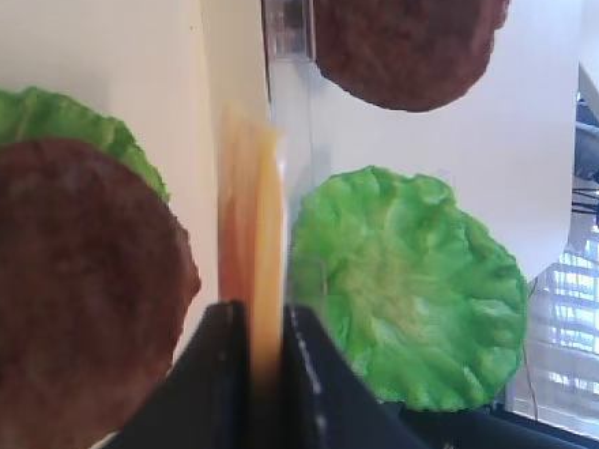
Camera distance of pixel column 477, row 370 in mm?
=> 306 millimetres.
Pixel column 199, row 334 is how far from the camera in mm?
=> 104 millimetres.
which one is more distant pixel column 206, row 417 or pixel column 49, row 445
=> Pixel column 49, row 445.
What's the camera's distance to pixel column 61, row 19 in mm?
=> 209 millimetres.
